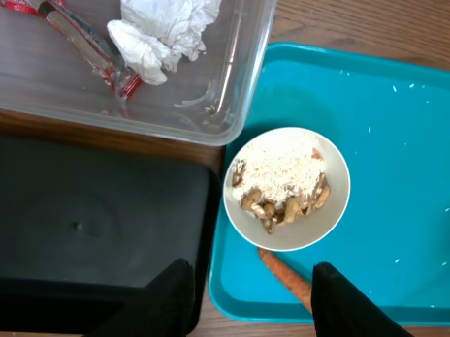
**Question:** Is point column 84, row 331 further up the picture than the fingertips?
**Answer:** no

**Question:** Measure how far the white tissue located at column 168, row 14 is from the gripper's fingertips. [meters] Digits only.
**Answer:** 0.23

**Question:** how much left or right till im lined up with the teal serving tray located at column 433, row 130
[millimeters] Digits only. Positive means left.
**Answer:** -199

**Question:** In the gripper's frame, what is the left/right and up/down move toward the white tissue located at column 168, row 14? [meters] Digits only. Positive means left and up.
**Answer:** 0.07, 0.07

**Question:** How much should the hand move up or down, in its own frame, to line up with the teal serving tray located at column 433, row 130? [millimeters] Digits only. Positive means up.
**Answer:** -48

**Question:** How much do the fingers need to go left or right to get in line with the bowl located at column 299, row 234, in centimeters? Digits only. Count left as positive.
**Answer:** -4

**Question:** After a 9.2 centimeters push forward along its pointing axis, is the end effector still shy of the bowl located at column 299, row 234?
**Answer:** yes

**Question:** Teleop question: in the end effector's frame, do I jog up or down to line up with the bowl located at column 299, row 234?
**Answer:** down

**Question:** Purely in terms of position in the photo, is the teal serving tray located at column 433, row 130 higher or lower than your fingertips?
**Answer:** higher

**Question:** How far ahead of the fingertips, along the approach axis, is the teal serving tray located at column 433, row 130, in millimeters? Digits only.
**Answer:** 261

